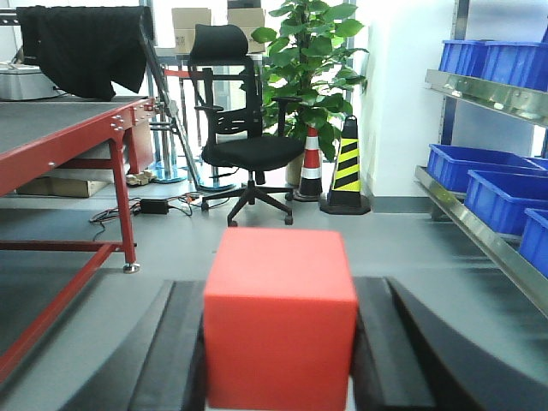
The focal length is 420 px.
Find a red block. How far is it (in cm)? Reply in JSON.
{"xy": [280, 310], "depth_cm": 8.4}
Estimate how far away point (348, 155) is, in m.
2.661
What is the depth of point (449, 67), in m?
2.085
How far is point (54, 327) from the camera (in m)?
1.679
